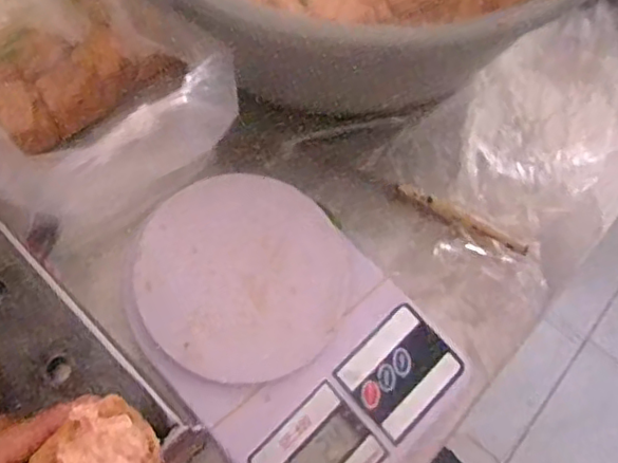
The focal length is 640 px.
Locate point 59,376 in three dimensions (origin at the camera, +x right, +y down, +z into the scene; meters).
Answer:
(-0.158, 0.090, 0.397)

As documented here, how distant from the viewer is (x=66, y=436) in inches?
9.94

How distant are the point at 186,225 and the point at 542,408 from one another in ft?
3.40

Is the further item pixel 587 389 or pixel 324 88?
pixel 587 389

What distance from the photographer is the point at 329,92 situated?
19.93 inches

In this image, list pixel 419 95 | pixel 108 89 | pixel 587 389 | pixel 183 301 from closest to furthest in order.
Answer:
1. pixel 183 301
2. pixel 108 89
3. pixel 419 95
4. pixel 587 389

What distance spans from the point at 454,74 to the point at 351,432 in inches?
11.40

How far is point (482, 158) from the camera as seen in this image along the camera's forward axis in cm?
50.1

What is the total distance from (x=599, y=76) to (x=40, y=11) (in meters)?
0.45

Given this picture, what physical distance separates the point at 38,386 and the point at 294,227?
0.19 m

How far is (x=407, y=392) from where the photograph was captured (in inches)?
16.79

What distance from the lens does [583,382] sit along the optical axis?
1.30 meters

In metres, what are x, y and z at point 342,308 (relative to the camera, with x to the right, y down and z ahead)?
(0.019, 0.047, 0.424)

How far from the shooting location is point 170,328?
0.40 metres

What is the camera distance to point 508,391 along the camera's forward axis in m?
1.27

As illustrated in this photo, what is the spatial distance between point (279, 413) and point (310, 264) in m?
0.09

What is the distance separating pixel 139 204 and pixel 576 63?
374 mm

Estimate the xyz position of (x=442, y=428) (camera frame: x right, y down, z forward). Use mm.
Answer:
(81, 123, 441)

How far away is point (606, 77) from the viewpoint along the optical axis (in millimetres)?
543

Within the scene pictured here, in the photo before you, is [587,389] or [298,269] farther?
[587,389]

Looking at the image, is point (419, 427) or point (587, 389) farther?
point (587, 389)

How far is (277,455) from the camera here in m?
0.40

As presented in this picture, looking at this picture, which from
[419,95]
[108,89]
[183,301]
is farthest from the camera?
[419,95]
